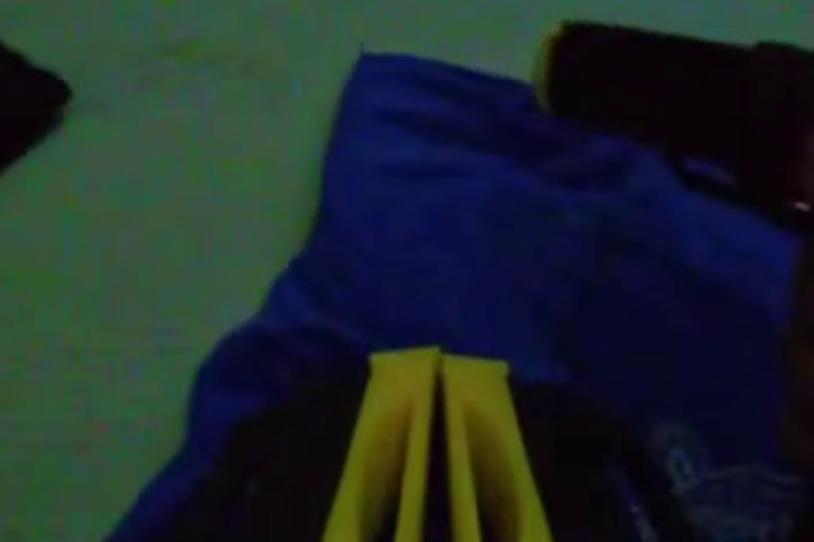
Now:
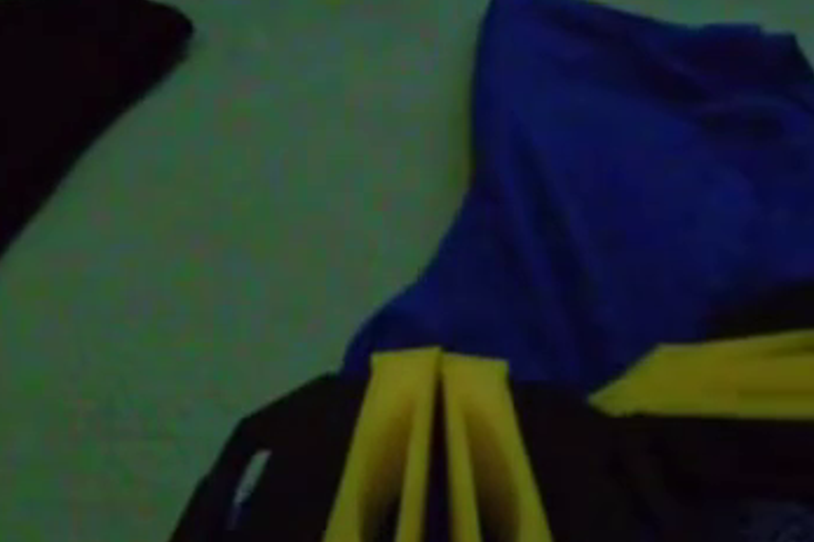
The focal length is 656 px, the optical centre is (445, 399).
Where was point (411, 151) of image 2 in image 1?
[275, 210]
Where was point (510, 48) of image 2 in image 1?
[373, 111]
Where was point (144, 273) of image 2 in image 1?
[15, 330]
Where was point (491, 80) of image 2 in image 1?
[354, 142]
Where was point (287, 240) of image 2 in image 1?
[153, 297]
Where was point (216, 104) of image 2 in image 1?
[91, 167]
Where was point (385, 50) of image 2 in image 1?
[255, 115]
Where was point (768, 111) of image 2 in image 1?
[623, 163]
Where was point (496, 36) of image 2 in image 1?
[359, 101]
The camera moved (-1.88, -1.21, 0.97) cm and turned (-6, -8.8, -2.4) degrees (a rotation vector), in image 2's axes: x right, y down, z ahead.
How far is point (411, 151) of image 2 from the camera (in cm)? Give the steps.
In image 1: (275, 210)
Lens distortion: too large to triangulate
Depth ~ 36.8 cm
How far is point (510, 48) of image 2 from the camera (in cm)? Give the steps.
In image 1: (373, 111)
Lens distortion: too large to triangulate
Depth ~ 40.4 cm
